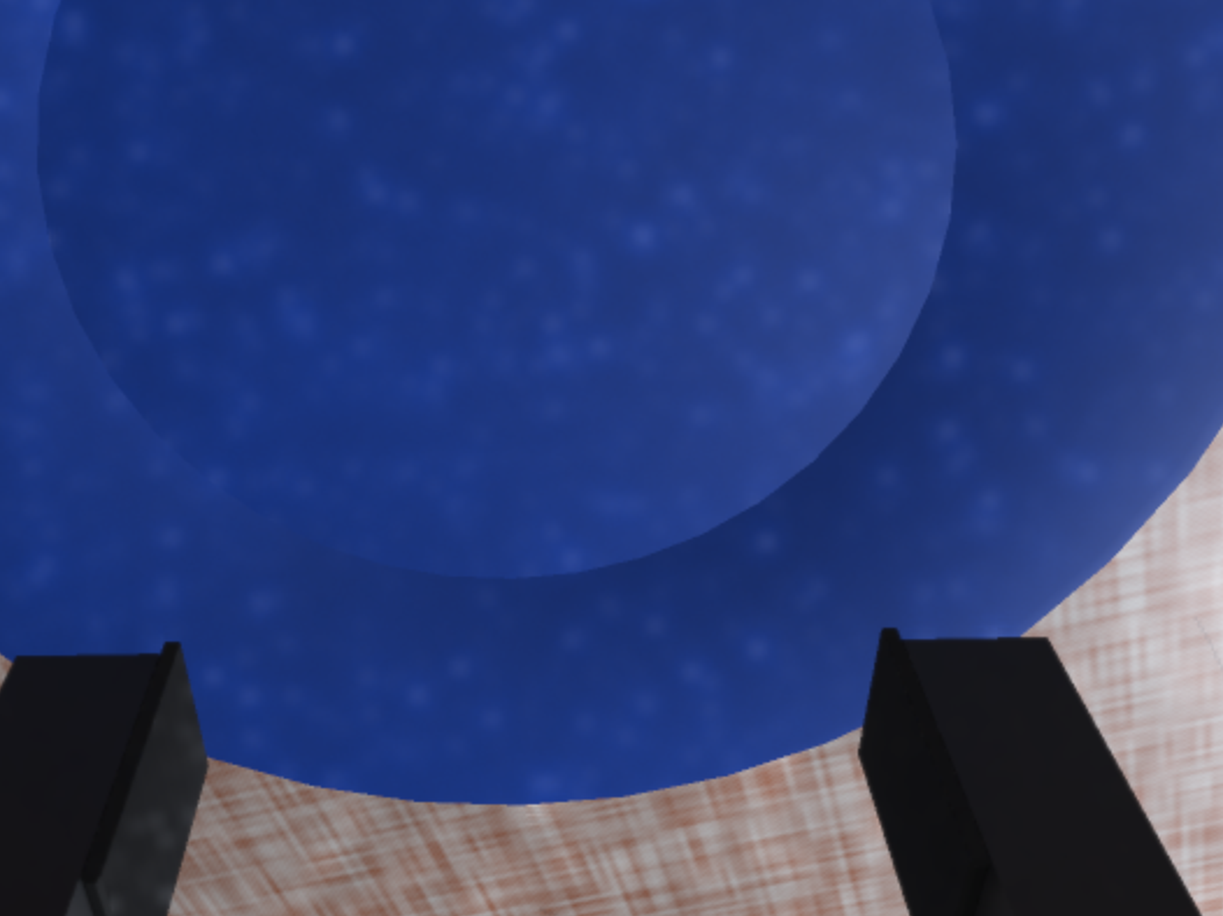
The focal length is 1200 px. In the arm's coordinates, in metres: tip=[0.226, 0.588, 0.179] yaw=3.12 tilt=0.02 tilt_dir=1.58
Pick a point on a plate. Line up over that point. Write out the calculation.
Plate: at (494, 273)
Going straight down, the gripper lands at: (522, 266)
Offset right in the image: about -0.005 m
Offset up in the image: about -0.001 m
Image right, in the arm's axes = (cos(yaw), sin(yaw)) = (cos(3.12), sin(3.12)) = (-1.000, 0.022)
Image up, in the arm's axes = (-sin(yaw), cos(yaw)) = (-0.022, -1.000)
Move = offset right * image right + offset up * image up = -0.005 * (-1.000, 0.022) + (-0.001) * (-0.022, -1.000) = (0.005, 0.001) m
New position = tip + move = (0.226, 0.588) + (0.005, 0.001) = (0.231, 0.589) m
Distance to move = sqrt(0.005^2 + 0.001^2) = 0.005 m
Lined up already (within 0.02 m)? 0.005 < 0.02, so yes
